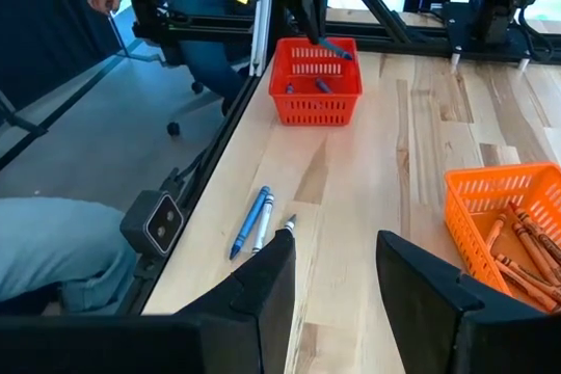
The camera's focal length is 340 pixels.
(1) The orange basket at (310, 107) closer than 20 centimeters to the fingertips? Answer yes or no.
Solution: No
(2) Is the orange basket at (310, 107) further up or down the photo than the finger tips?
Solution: Up
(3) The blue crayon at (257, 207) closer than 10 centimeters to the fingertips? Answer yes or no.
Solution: No
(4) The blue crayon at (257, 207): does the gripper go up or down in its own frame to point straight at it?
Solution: Down
